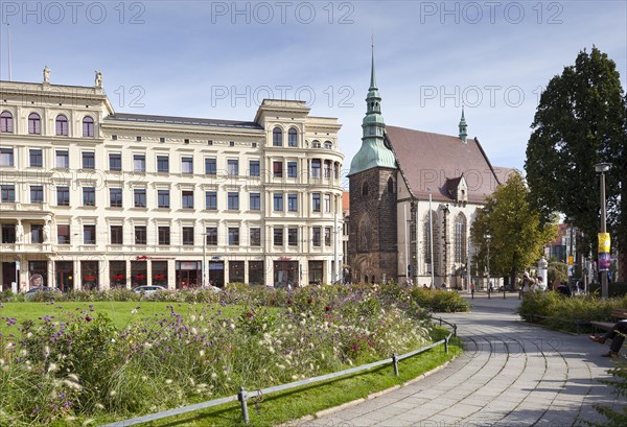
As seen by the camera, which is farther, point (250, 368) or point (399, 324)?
point (399, 324)

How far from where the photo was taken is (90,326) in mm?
7922

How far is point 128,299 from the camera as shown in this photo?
2847 centimetres

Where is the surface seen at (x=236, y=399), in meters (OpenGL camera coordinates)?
(-1.06, -2.56, -7.18)

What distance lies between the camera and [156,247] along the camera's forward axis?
46281 mm

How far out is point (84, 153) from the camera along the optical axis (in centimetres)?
4494

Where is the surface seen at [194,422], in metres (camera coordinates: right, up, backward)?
(-1.59, -2.80, -6.99)

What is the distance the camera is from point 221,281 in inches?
1884

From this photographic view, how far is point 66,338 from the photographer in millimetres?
7539

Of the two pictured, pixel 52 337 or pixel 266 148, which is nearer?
pixel 52 337

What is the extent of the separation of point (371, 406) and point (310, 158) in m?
42.7

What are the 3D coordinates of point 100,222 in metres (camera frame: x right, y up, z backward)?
(-18.42, -0.81, -45.12)

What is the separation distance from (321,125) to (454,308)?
97.2 feet

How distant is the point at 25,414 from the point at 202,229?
137ft

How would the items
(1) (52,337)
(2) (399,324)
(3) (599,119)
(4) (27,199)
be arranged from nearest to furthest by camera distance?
(1) (52,337) < (2) (399,324) < (3) (599,119) < (4) (27,199)

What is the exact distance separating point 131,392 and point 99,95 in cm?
4294

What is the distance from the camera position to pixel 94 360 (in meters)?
7.29

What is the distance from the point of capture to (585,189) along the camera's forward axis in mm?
31828

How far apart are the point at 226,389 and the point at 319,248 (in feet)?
138

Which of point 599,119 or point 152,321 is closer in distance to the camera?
point 152,321

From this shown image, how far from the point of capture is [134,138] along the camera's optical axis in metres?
46.3

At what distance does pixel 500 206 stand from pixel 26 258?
4369 cm

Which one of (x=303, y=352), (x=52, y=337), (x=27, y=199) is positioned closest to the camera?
(x=52, y=337)
